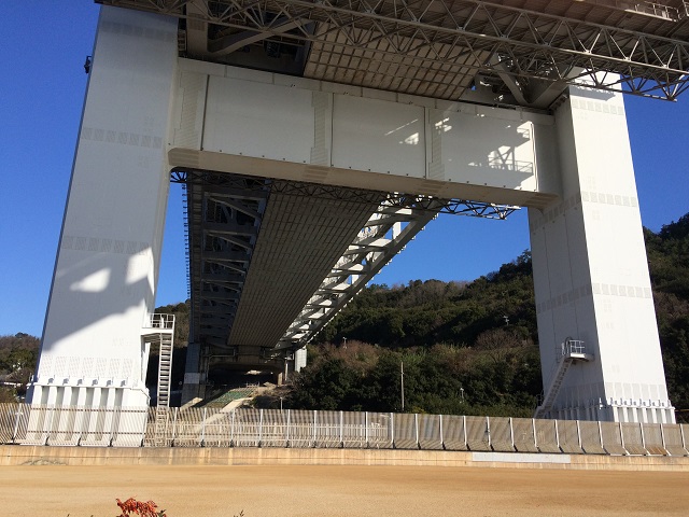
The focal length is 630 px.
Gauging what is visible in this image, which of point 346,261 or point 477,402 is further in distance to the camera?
point 477,402

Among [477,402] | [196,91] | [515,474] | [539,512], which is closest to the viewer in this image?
[539,512]

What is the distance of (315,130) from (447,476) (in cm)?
1691

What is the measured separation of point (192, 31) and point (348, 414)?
56.3ft

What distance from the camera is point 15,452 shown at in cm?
1938

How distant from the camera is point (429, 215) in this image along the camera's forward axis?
3875cm

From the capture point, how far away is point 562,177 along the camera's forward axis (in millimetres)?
31406

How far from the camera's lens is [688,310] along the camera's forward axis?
253 feet

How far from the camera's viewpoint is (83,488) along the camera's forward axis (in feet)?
37.8

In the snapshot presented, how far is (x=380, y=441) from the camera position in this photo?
2408 centimetres

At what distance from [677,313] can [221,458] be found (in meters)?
70.9

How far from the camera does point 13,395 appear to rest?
69.9 metres

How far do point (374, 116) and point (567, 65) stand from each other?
9154mm

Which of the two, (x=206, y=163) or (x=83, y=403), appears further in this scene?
(x=206, y=163)

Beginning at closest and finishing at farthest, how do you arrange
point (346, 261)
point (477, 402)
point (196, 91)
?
1. point (196, 91)
2. point (346, 261)
3. point (477, 402)

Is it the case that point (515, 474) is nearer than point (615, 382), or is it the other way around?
point (515, 474)

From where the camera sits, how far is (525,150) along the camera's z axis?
31.3 meters

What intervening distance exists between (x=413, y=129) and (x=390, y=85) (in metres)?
2.31

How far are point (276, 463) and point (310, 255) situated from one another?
91.9 feet

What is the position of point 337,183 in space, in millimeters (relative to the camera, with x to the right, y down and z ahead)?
(-333, -3559, 30062)

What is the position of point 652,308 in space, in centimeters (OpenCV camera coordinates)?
(1457, 236, 2986)

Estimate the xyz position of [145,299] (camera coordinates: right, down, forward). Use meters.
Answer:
(-7.68, 1.60, 24.45)

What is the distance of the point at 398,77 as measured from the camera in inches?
1129
